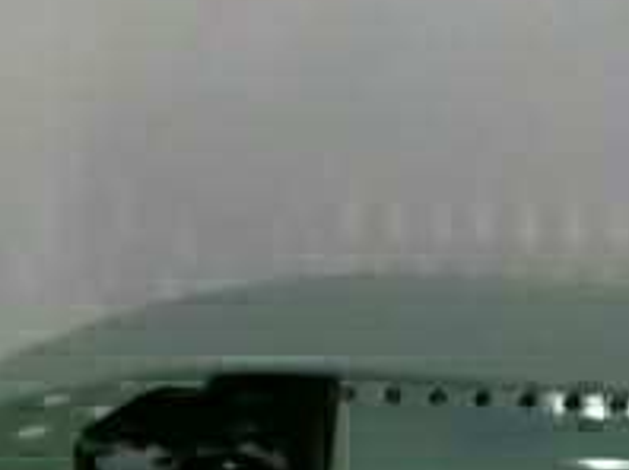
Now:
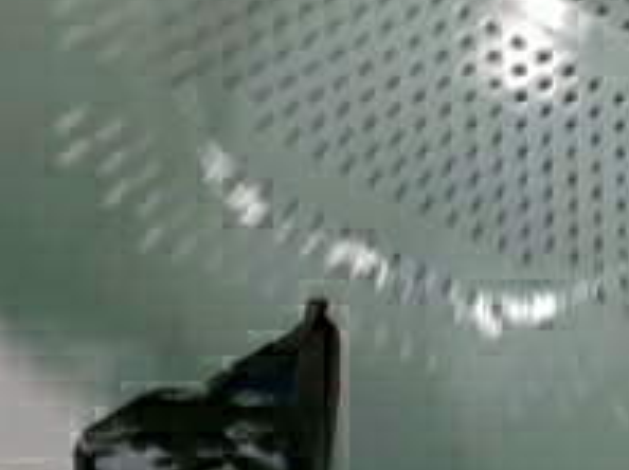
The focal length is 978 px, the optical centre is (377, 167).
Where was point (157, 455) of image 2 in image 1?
on the gripper
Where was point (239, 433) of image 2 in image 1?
on the gripper
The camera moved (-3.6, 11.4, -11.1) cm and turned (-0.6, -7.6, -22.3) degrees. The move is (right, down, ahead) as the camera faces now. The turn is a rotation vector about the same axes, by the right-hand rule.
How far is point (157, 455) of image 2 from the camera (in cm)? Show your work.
Match in image 1: it moves with the camera, so can't triangulate
Estimated depth ~ 10.8 cm
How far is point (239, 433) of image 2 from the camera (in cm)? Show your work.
Match in image 1: it moves with the camera, so can't triangulate
Estimated depth ~ 11.5 cm
